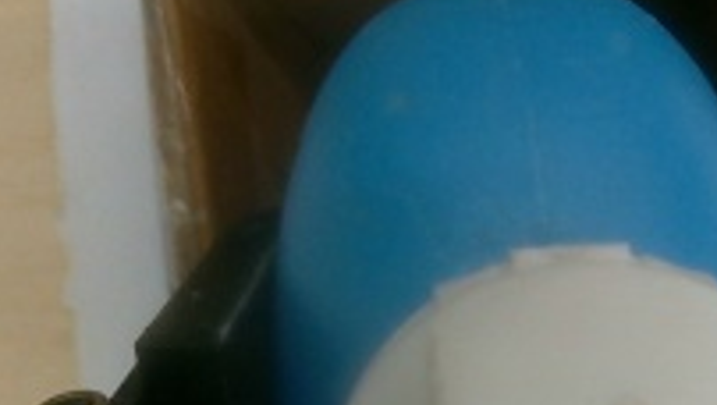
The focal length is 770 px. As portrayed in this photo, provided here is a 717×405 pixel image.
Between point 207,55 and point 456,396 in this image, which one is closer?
point 456,396

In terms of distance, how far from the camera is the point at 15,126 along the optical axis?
0.327m

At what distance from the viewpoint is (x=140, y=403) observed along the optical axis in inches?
2.89

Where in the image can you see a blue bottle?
(523, 239)

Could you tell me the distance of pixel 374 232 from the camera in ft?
0.255

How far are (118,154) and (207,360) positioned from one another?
0.244 metres

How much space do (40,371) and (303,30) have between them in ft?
0.713

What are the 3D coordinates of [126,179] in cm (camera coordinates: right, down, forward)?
(-8.6, -0.8, 30.1)

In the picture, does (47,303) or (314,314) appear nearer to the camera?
(314,314)

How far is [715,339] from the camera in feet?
0.191

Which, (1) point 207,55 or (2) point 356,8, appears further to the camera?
(2) point 356,8

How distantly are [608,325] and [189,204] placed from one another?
0.066 metres

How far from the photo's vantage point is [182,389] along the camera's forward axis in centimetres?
7.4

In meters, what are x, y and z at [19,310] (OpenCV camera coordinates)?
(-0.134, 0.044, 0.322)

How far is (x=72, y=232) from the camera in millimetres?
308

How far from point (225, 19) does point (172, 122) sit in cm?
2.6

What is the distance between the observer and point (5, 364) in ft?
1.060

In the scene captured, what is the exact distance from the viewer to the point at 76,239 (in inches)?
12.09
